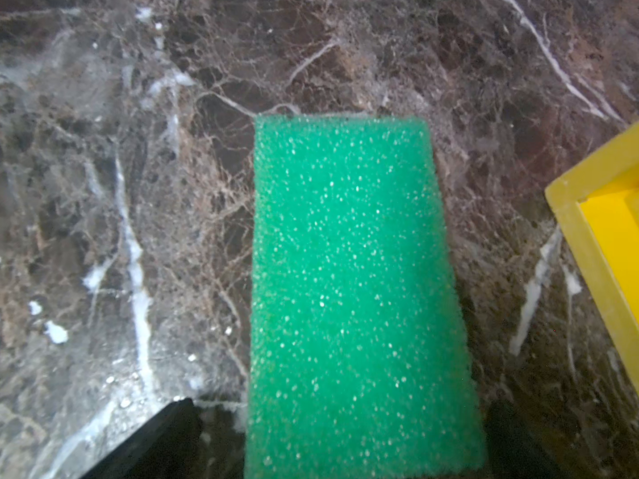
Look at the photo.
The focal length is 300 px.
Right now, the bright green sponge at (x=354, y=272) is 2 inches from the gripper tips.
